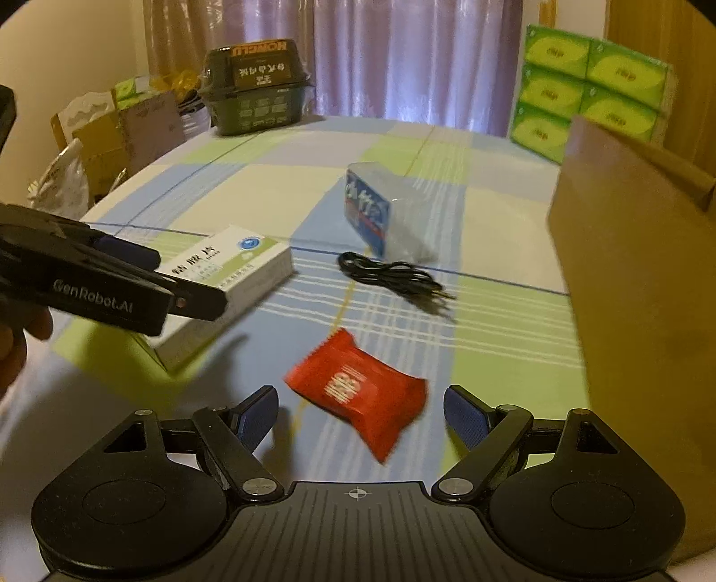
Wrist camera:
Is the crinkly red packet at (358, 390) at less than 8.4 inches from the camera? yep
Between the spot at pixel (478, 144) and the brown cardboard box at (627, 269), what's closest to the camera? the brown cardboard box at (627, 269)
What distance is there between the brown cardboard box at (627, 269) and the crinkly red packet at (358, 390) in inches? approx. 6.3 inches
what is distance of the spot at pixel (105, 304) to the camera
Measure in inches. approx. 4.0 inches
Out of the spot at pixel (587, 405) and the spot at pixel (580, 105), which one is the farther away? the spot at pixel (580, 105)
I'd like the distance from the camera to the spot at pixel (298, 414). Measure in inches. approx. 6.6 inches
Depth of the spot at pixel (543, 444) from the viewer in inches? approx. 3.0 inches
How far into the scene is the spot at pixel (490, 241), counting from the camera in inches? approx. 11.2 inches
